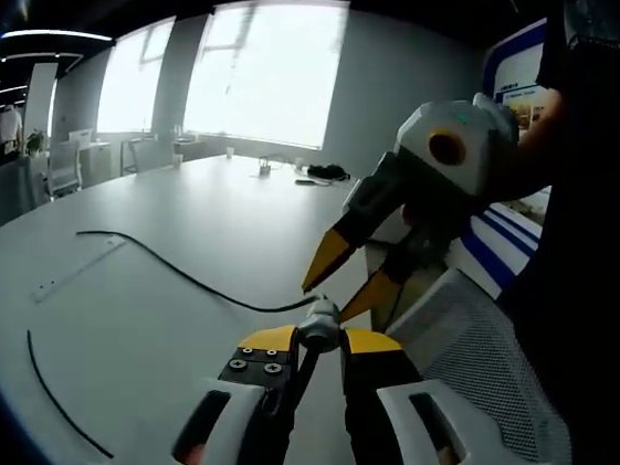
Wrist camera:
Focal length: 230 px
At what distance from the camera does the gland seen at column 317, row 328 appear in feet? Leave out the unit. -> 0.3
How much is the distance from the point at column 468, row 300 to the gland seen at column 317, row 328 in feet? Leave out the unit. -> 0.8
Going by depth from the camera, is the point at column 342, row 123 the nearer one relative to the point at column 138, row 171? (Y/N) -> N
What is the true 3D distance from the point at column 336, row 66 to the point at column 283, row 165 in feet? Leave out the unit. -> 4.4
Could you check if the point at column 328, row 101 is closer to the camera than 3.9 feet? (Y/N) -> N
Tell me the distance from the camera to the point at column 468, row 300. In feet, please. Leave out the unit. -> 0.8
How much distance lies between the point at column 391, row 30 and the point at column 138, row 171, point to point in feet? Leave out the unit. -> 8.7
Where along the depth axis is the point at column 283, row 165, counting from the camera in feet? Leave out the unit. -> 6.0
